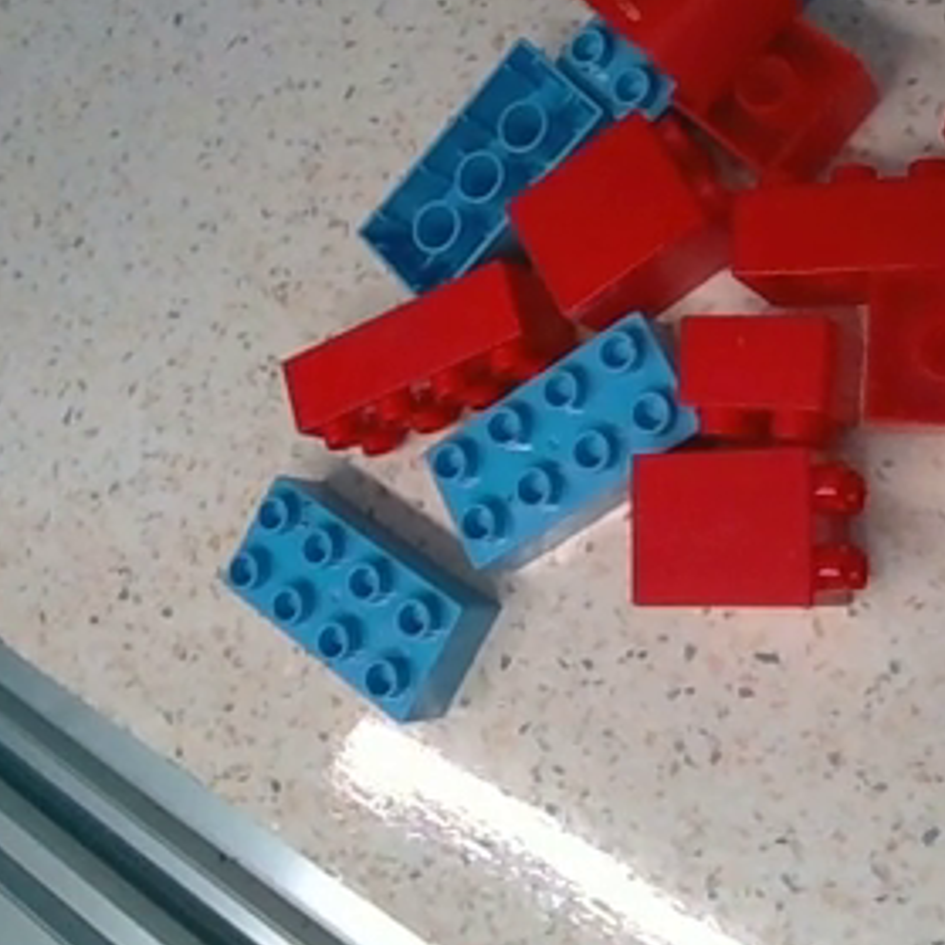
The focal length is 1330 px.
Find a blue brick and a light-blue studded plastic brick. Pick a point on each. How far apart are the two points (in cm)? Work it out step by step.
Blue brick: at (445, 218), depth ≈ 32.7 cm
Light-blue studded plastic brick: at (533, 469), depth ≈ 29.8 cm
Offset in the image plane ≈ 6.3 cm
Depth offset = 32.7 − 29.8 = 2.9 cm
Distance = √(offset in the image plane² + depth offset²) = √(6.3² + 2.9²) = 6.9 cm
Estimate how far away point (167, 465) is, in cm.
37.4
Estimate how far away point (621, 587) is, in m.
0.308
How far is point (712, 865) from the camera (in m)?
0.287
